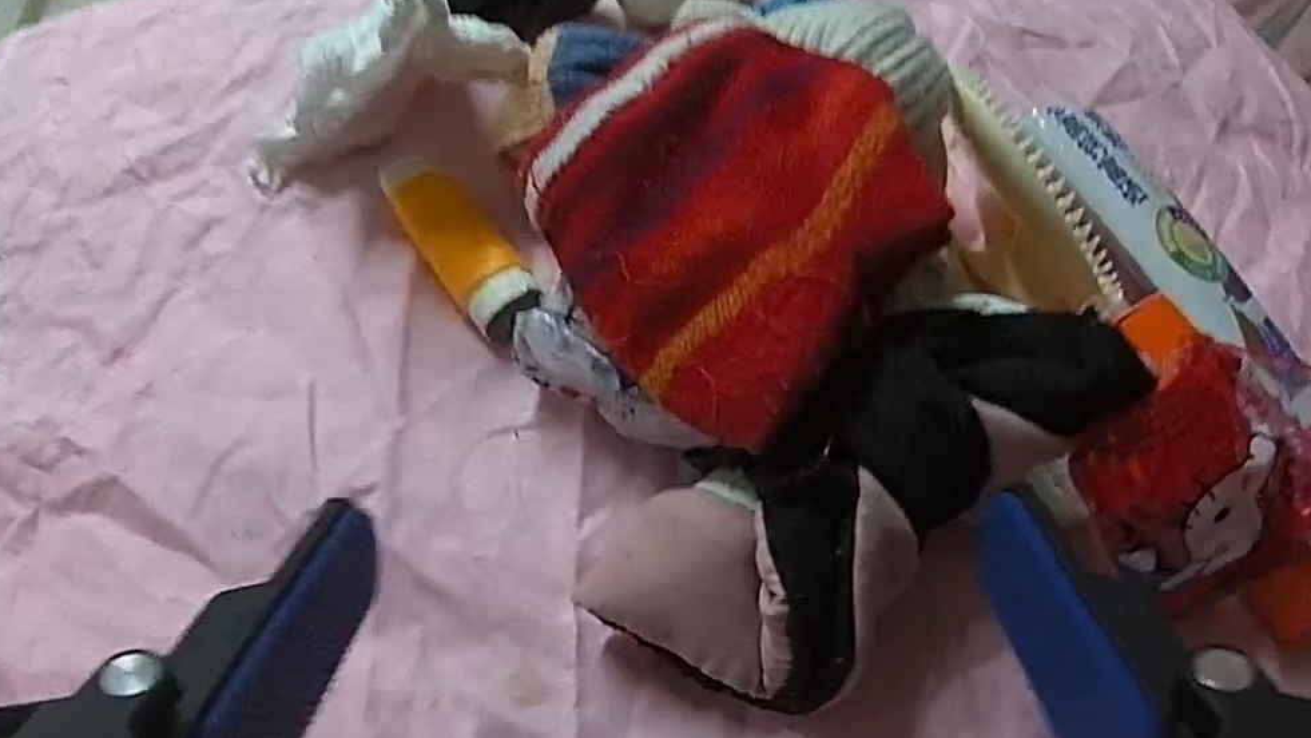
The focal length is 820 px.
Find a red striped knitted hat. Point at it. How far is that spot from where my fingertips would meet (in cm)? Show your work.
Where the fingertips would meet: at (673, 500), depth ≈ 13.1 cm
Red striped knitted hat: at (733, 198), depth ≈ 14.0 cm
Ahead = object depth − fingertip depth = 14.0 − 13.1 = 0.9 cm
Right of the fingertips ≈ 1.0 cm
Down from the fingertips ≈ -5.0 cm
Straight-line distance = √(ahead² + right² + down²) = √(0.9² + 1.0² + (-5.0)²) = 5.2 cm
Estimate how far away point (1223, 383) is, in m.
0.121
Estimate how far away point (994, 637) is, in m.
0.143
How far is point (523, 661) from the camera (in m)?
0.137
